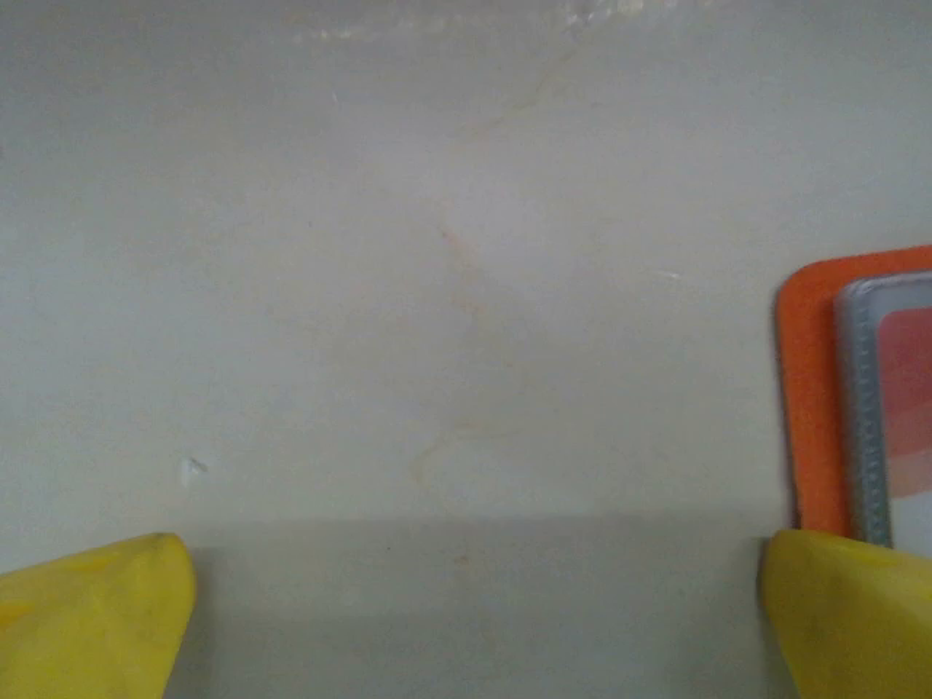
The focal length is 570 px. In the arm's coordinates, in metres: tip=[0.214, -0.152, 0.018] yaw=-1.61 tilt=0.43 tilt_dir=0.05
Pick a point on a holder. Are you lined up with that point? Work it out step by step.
Holder: at (811, 408)
Going straight down, the gripper lands at: (477, 553)
Gap right in the picture ≈ 0.054 m
Gap up in the picture ≈ 0.024 m
Picture right, in the arm's axes = (cos(yaw), sin(yaw)) = (cos(-1.61), sin(-1.61)) = (-0.039, -0.999)
Picture up, in the arm's axes = (-sin(yaw), cos(yaw)) = (0.999, -0.039)
Move = gap right × picture right + gap up × picture up = 0.054 × (-0.039, -0.999) + 0.024 × (0.999, -0.039) = (0.022, -0.055) m
Target = tip + move = (0.214, -0.152) + (0.022, -0.055) = (0.236, -0.207) m
Length of the move = √(0.022² + (-0.055)²) = 0.059 m
Lined up (within 0.02 m)? 0.059 ≥ 0.02, so no
